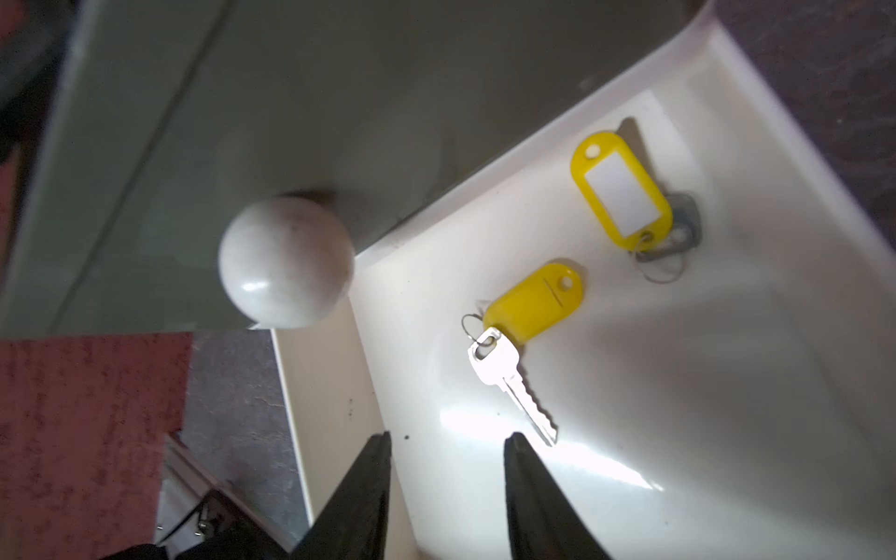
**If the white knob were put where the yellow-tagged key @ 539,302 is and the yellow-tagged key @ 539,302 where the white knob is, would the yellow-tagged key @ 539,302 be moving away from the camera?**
no

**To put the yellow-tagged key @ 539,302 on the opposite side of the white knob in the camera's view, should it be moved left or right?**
left

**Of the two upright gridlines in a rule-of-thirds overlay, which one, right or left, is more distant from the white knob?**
right

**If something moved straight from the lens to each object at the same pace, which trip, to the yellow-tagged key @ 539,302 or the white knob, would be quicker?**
the white knob

